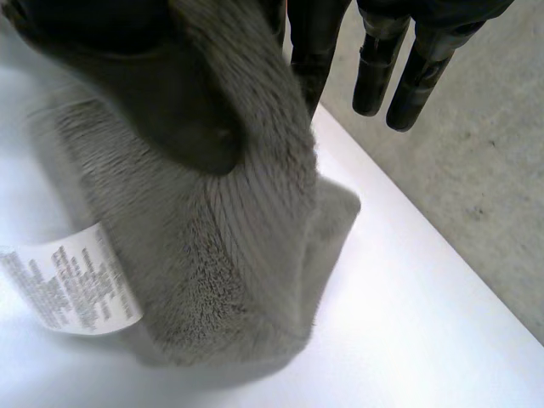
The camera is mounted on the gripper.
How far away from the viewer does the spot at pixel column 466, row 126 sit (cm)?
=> 58.3 cm
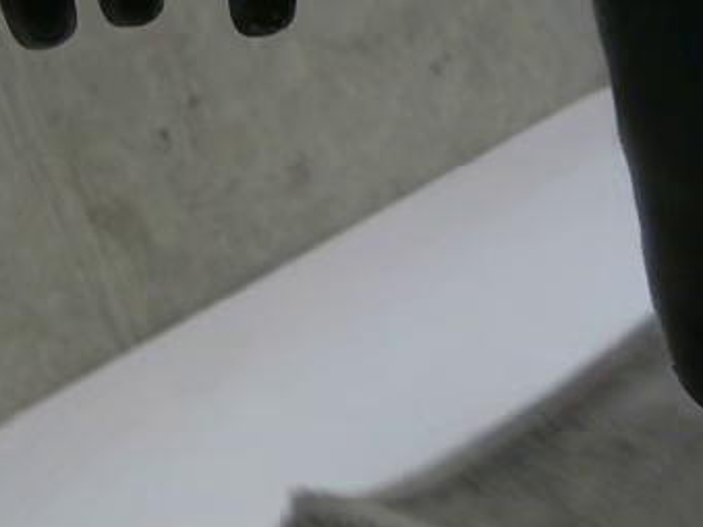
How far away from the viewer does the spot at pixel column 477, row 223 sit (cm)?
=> 67.5 cm
